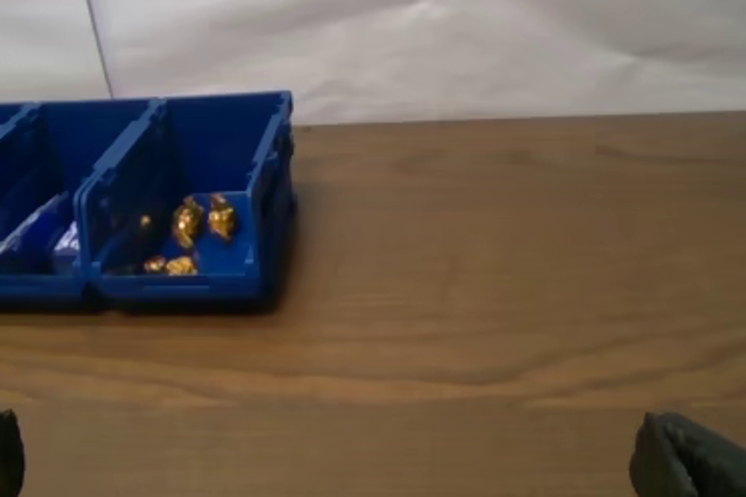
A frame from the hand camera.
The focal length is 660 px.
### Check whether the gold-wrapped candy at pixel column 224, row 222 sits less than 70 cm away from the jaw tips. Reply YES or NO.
YES

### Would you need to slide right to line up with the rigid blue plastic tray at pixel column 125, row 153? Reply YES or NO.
NO

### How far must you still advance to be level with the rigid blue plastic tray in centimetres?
approximately 29.3 cm

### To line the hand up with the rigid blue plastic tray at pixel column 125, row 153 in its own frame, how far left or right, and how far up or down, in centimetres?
13.2 cm to the left and 8.5 cm down

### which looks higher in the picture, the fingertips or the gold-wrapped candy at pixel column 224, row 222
the gold-wrapped candy at pixel column 224, row 222

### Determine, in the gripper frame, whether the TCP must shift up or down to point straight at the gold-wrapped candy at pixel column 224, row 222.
down

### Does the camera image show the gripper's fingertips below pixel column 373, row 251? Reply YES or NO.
YES

